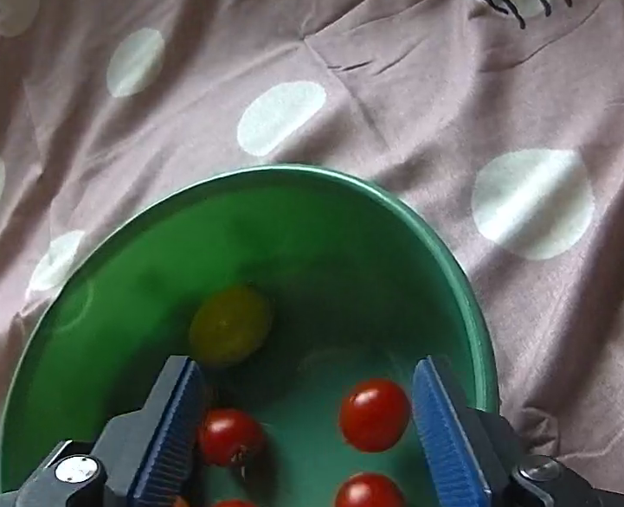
depth reading for the spot at pixel column 623, row 408: 17.6 cm
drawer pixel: no drawer in view
camera-to-spot at pixel column 312, row 176 distance: 19.8 cm
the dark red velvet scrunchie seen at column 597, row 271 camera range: dark red velvet scrunchie not found
tomatoes pixel: column 373, row 414
